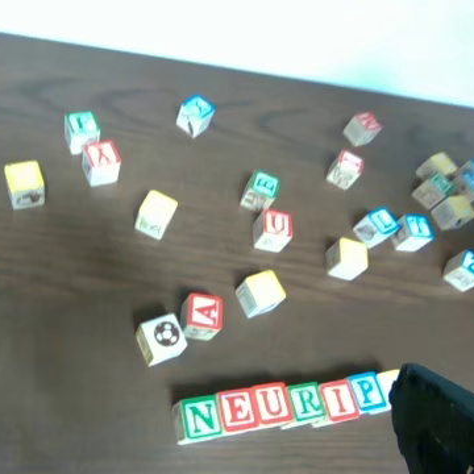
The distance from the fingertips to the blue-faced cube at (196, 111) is 43.5 centimeters.
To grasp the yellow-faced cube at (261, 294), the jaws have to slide right.
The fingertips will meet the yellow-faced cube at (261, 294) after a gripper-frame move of 7.5 centimeters to the right, 14.4 centimeters down and 25.4 centimeters forward.
